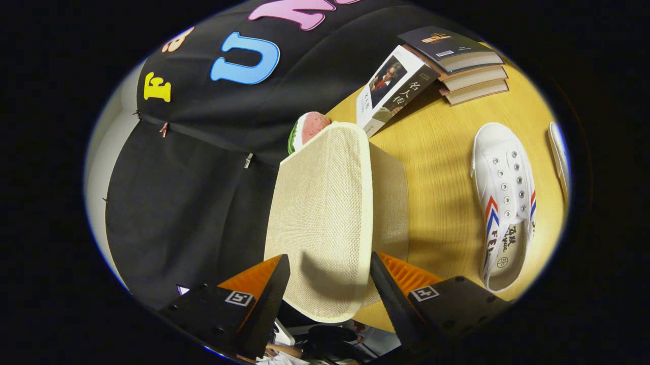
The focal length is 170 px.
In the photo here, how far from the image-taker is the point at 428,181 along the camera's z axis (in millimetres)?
251

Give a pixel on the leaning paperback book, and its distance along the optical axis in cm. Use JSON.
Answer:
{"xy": [393, 88], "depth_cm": 24.4}

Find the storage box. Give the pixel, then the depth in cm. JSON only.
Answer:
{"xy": [391, 203], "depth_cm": 22.4}

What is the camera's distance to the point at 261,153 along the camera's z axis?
3.460 feet

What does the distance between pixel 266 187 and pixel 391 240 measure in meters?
1.00

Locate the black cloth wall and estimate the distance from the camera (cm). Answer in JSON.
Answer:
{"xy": [193, 192], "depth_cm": 76.8}

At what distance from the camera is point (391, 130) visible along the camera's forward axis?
355 millimetres

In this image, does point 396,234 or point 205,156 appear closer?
point 396,234

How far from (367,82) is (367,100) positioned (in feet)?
1.08

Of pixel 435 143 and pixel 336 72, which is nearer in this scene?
pixel 435 143

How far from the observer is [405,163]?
0.30m

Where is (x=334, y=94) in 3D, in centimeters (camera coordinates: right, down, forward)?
(2.4, -49.2, 63.7)

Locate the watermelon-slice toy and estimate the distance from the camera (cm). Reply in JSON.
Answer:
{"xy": [310, 129], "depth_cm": 51.4}

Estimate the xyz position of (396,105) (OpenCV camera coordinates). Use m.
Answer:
(0.135, -0.190, 0.273)

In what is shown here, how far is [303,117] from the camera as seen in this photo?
540mm

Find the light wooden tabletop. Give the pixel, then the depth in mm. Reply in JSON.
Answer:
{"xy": [436, 167], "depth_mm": 242}

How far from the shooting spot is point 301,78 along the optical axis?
55.6 centimetres

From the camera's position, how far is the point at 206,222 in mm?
794

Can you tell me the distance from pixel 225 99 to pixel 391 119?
31.29 inches

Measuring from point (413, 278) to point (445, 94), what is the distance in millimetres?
326

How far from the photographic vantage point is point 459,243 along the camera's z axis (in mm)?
174

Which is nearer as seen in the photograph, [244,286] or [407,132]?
[244,286]
